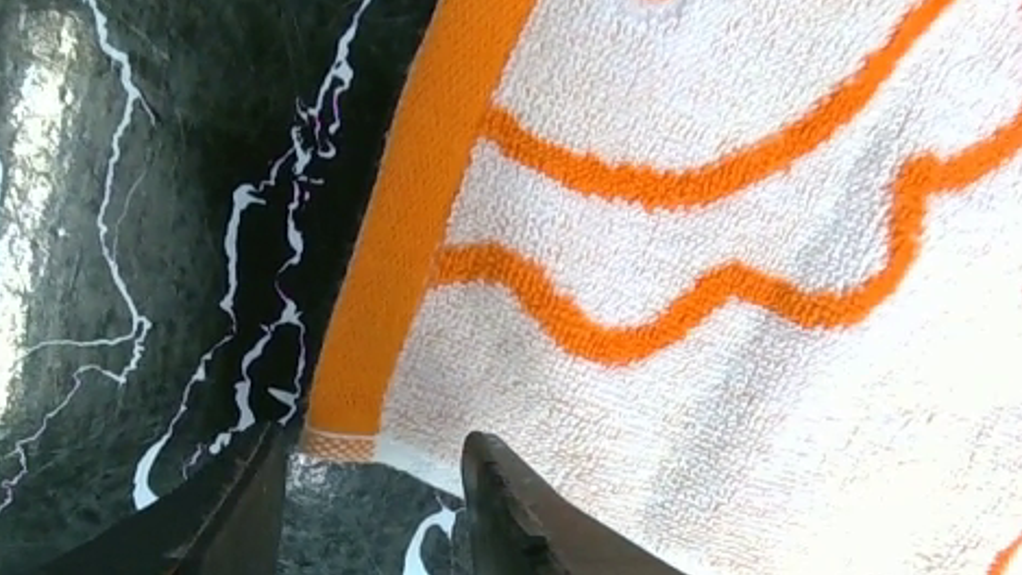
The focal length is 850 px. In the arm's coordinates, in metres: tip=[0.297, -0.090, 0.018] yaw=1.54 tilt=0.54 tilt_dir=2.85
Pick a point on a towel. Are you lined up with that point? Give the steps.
Towel: pixel (722, 221)
Going straight down, the gripper lands at: (368, 440)
Gap right in the image ≈ 0.065 m
Gap up in the image ≈ 0.039 m
Image right, in the arm's axes = (cos(yaw), sin(yaw)) = (cos(1.54), sin(1.54)) = (0.031, 1.000)
Image up, in the arm's axes = (-sin(yaw), cos(yaw)) = (-1.000, 0.031)
Move = gap right × image right + gap up × image up = 0.065 × (0.031, 1.000) + 0.039 × (-1.000, 0.031) = (-0.037, 0.066) m
Target = tip + move = (0.297, -0.090) + (-0.037, 0.066) = (0.260, -0.024) m
Distance to move = √((-0.037)² + 0.066²) = 0.076 m
Lined up (within 0.02 m)? 0.076 ≥ 0.02, so no
